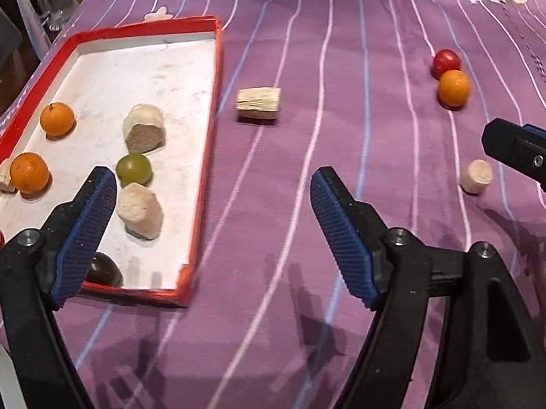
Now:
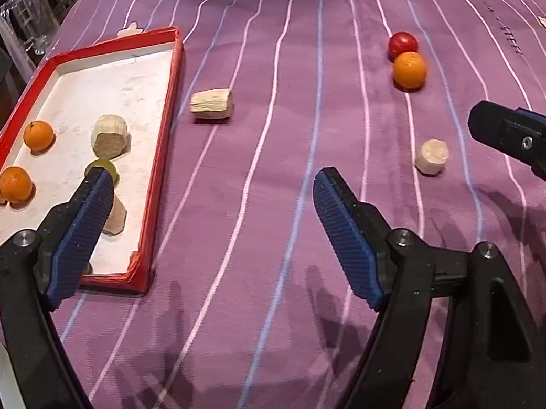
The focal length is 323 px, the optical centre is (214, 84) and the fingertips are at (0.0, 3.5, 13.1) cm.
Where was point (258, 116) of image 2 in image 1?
[306, 119]
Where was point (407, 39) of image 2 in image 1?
[452, 56]
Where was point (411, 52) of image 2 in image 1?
[457, 71]
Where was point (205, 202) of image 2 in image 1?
[253, 209]
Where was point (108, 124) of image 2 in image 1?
[145, 115]
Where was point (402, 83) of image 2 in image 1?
[446, 101]
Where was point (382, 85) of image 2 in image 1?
[427, 101]
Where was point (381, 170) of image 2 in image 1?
[430, 186]
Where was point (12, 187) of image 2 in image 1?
[27, 176]
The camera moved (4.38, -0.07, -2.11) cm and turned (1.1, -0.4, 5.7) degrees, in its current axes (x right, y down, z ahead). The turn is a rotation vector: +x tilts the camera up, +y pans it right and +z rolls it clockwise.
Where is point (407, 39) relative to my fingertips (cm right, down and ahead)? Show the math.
In image 1: (452, 56)
Lens distortion: too large to triangulate
Estimated depth ≈ 27.8 cm
Right of the camera ≈ 19.3 cm
Down from the camera ≈ -4.6 cm
From the fingertips = (right, down, depth) - fingertips = (19.3, -4.6, 27.8) - (0.0, 3.5, 13.1) = (19.3, -8.1, 14.7) cm
Between the fingers? no
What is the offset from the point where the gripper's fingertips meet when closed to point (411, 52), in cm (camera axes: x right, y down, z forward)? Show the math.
In image 1: (457, 71)
Lens distortion: too large to triangulate
Estimated depth ≈ 25.9 cm
Right of the camera ≈ 18.4 cm
Down from the camera ≈ -3.0 cm
From the fingertips = (right, down, depth) - fingertips = (18.4, -3.0, 25.9) - (0.0, 3.5, 13.1) = (18.4, -6.5, 12.8) cm
Between the fingers? no
